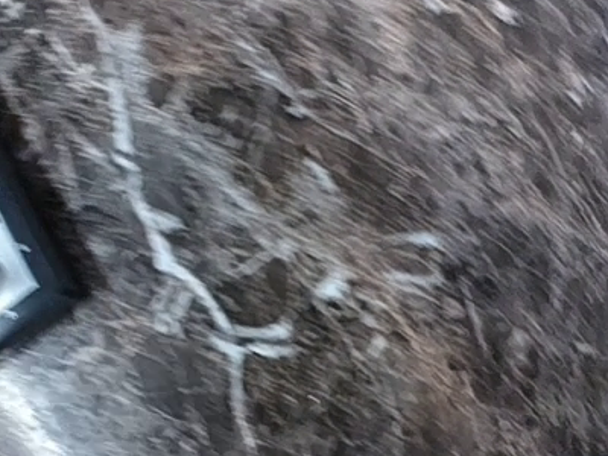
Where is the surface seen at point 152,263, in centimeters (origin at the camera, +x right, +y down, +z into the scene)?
(-6.3, 1.4, 21.0)

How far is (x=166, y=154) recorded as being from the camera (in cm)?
21.7

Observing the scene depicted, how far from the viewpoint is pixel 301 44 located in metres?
0.23

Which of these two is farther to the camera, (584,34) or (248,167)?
(584,34)

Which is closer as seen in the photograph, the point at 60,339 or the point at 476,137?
the point at 60,339

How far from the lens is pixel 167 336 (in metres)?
0.21

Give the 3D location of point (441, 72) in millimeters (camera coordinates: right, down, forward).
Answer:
(64, -73, 231)

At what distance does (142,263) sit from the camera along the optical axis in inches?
8.27

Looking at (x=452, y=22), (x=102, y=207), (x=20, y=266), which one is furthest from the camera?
(x=452, y=22)

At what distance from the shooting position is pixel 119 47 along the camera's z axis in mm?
223

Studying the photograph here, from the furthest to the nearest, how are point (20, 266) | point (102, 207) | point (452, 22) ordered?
point (452, 22) > point (102, 207) > point (20, 266)

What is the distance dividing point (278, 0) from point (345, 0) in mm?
32

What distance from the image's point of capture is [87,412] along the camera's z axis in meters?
0.20

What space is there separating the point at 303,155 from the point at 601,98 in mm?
160

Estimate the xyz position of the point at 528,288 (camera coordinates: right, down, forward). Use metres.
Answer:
(0.101, 0.026, 0.219)

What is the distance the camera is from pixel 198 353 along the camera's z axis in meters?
0.21

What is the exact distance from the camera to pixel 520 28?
23.8cm

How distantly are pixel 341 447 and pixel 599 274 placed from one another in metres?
0.15

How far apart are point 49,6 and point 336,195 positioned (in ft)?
0.56

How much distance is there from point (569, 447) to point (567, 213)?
11.2cm

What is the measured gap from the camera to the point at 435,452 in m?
0.21

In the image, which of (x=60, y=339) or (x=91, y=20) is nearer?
(x=60, y=339)
